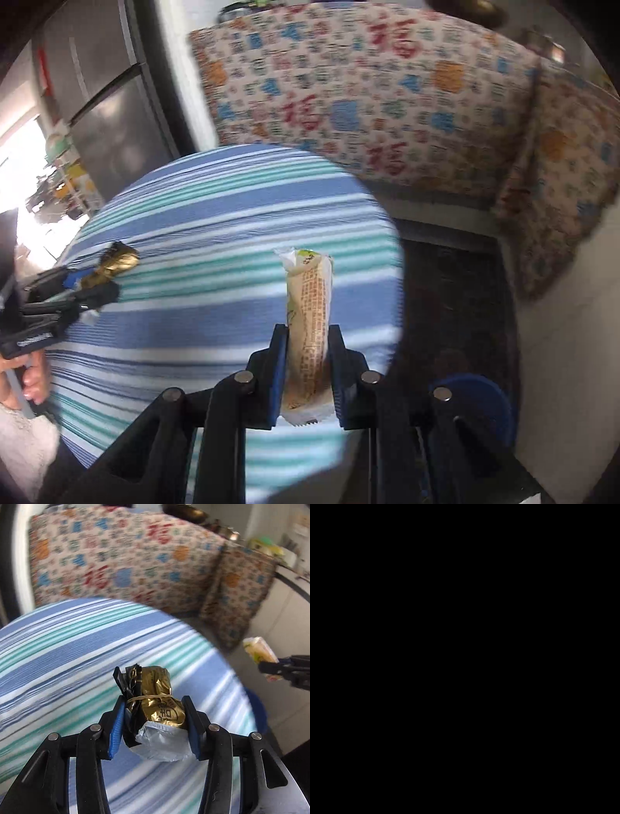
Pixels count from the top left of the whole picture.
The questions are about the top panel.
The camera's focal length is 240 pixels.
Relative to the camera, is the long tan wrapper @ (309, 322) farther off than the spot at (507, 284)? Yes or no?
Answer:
no
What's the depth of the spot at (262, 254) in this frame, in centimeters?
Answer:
about 28.4 centimeters
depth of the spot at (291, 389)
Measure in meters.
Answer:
about 0.097 meters
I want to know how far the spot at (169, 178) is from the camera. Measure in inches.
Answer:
about 17.4 inches
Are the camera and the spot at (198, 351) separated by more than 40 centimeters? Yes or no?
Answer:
no
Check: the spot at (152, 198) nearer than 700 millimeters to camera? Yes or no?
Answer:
yes
